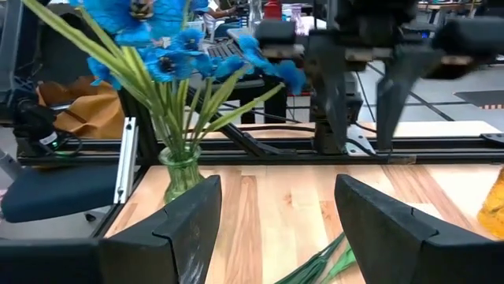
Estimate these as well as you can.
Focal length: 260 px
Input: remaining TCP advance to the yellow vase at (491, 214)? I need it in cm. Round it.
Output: 20 cm.
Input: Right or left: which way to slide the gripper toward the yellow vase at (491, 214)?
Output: Right.
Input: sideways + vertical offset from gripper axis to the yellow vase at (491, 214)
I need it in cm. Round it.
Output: Right by 31 cm, down by 16 cm.
